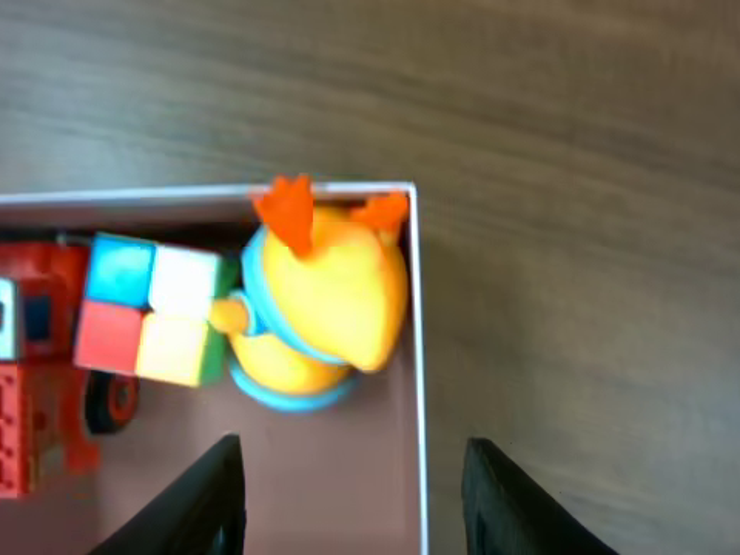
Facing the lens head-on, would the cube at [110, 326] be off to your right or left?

right

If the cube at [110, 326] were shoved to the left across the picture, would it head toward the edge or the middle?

the edge

